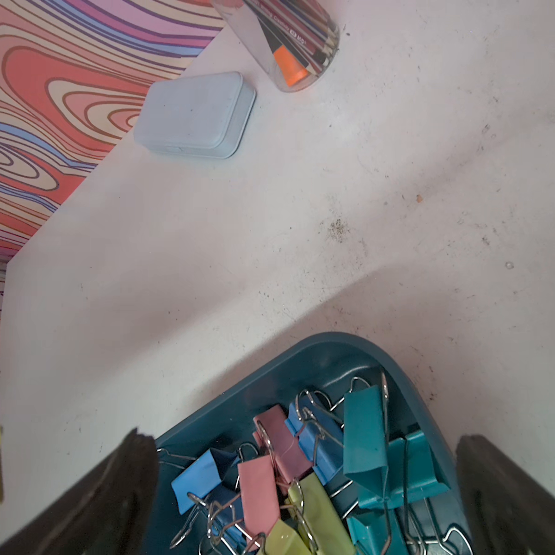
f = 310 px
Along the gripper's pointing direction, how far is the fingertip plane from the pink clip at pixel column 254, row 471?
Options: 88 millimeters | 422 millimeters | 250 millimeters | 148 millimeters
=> 88 millimeters
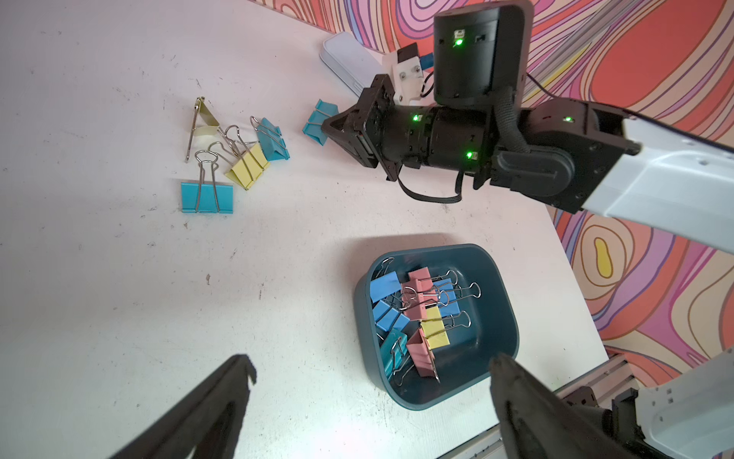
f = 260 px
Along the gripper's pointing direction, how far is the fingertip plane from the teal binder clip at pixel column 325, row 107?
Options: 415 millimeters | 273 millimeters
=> 415 millimeters
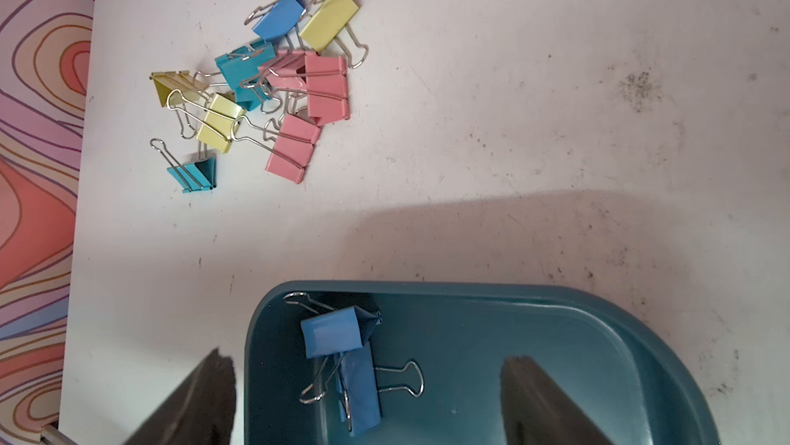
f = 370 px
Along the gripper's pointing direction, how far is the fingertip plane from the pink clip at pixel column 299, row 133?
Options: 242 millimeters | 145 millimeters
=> 242 millimeters
